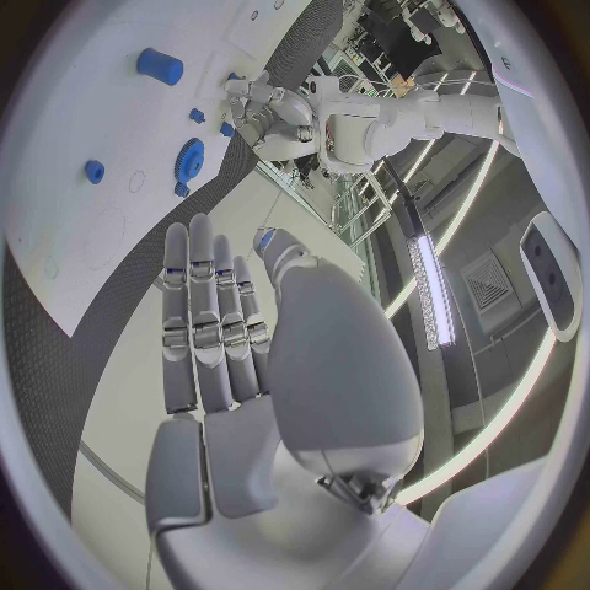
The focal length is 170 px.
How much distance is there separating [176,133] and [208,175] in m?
0.183

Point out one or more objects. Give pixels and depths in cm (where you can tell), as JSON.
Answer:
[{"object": "gear", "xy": [187, 159], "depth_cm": 18.8}, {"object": "cylinder", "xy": [160, 64]}]

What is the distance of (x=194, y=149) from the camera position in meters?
0.191

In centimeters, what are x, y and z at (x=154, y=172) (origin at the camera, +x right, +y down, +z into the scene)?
(-17.3, -12.5, 14.7)

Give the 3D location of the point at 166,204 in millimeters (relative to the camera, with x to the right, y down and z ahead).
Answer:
(-207, -121, 218)

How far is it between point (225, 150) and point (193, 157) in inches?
6.15

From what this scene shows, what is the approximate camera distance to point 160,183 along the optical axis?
17.2 cm

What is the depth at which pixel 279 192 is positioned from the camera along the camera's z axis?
1254 millimetres

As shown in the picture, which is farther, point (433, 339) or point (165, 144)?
point (433, 339)

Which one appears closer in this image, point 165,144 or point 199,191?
point 165,144

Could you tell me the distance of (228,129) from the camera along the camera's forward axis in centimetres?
23.8

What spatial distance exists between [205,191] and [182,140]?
20.6 centimetres

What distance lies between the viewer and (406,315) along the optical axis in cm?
209.9

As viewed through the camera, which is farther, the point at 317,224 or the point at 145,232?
the point at 317,224

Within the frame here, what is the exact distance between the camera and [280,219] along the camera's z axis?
130.5 centimetres

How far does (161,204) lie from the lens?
20.3 centimetres

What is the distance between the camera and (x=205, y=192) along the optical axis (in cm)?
36.3

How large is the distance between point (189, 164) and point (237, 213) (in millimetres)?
1112
